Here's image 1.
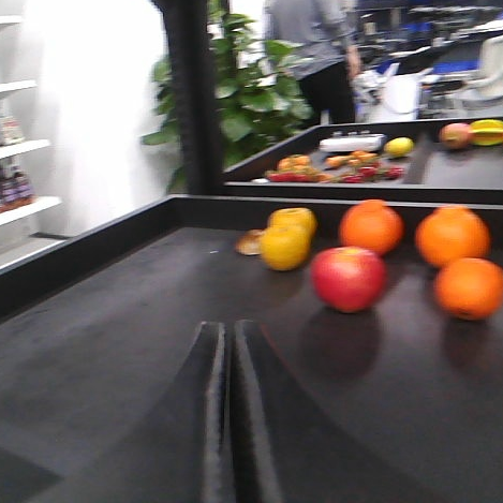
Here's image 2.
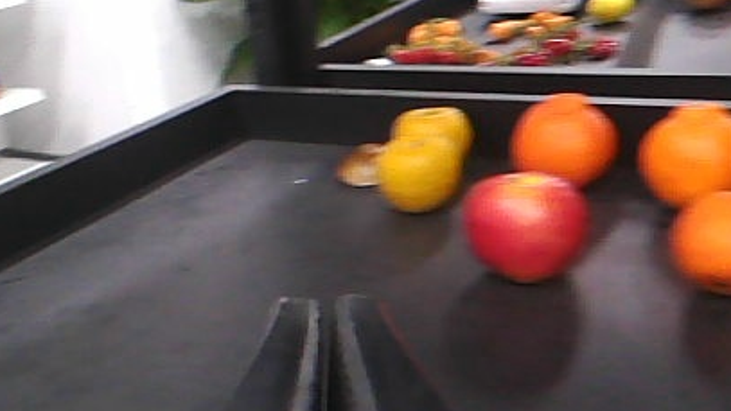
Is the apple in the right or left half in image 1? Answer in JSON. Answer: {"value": "right"}
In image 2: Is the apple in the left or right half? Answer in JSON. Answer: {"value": "right"}
